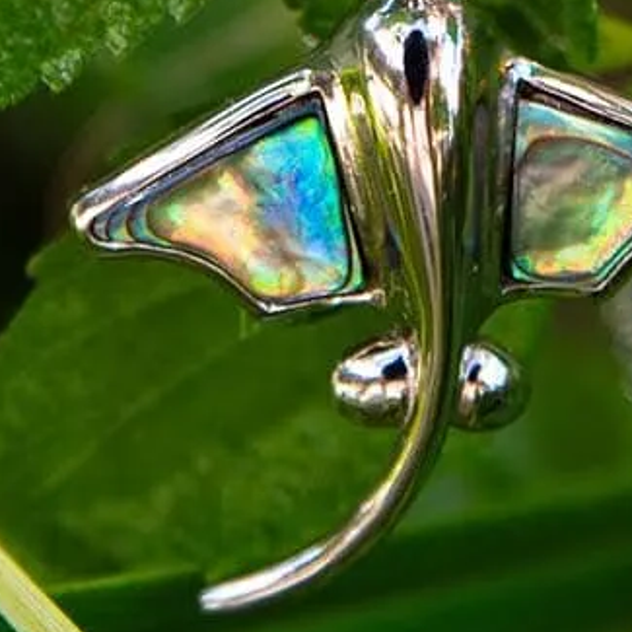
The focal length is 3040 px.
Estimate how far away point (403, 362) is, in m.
0.123
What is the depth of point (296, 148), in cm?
12.0
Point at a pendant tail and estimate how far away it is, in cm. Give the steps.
Location: (370, 508)
Edge pixels: (245, 609), (452, 387)
Apparent size = sqrt((452 - 245)**2 + (609 - 387)**2) = 304 px
Real size ~ 1.2 cm
Distance from the camera = focal length * real size / apparent size = 3040 * 1.2 / 304 = 12.0 cm
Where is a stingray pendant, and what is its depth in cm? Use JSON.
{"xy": [413, 181], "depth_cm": 11.8}
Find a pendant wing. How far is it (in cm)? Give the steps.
Location: (244, 201)
Edge pixels: (80, 197), (349, 212)
Apparent size = sqrt((349 - 80)**2 + (212 - 197)**2) = 269 px
Real size ~ 1.1 cm
Distance from the camera = focal length * real size / apparent size = 3040 * 1.1 / 269 = 12.4 cm
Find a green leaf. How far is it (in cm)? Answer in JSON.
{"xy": [152, 422], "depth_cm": 13.3}
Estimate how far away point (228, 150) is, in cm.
12.0
